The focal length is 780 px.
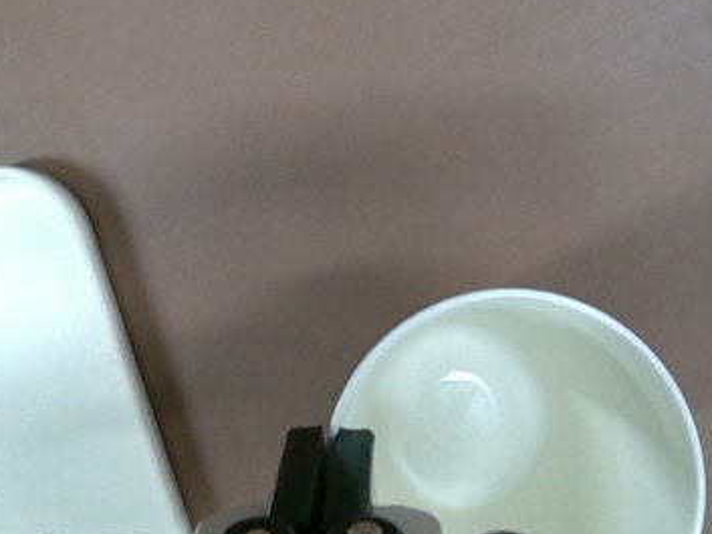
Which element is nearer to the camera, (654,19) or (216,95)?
(654,19)

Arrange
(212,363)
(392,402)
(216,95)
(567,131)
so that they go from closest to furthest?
(392,402) → (567,131) → (216,95) → (212,363)

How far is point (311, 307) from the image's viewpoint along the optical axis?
0.952ft

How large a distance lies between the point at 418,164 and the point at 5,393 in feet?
0.625

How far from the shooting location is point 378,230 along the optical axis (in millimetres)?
279

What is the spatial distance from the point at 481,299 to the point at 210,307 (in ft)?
0.483

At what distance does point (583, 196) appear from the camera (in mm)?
262

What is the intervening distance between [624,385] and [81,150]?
0.695 ft

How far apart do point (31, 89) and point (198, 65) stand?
6.8 centimetres

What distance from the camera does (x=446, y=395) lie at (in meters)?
0.227

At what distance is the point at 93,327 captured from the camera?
12.06 inches

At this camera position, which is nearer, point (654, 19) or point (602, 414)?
point (602, 414)

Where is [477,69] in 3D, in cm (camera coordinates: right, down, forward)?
(4.1, -6.7, 25.9)

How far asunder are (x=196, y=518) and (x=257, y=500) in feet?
0.089

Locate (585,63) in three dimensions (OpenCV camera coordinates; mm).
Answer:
(77, -68, 252)

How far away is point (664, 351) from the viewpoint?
268mm

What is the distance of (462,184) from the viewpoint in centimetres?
26.9

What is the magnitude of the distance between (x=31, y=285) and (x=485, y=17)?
19.9cm

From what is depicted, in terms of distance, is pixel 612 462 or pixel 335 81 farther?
pixel 335 81

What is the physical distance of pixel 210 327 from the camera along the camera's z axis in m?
0.300

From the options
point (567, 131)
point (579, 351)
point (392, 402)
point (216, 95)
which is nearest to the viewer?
point (579, 351)

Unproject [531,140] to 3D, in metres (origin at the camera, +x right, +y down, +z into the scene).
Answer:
(0.060, -0.043, 0.261)

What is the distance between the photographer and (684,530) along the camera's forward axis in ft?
0.571
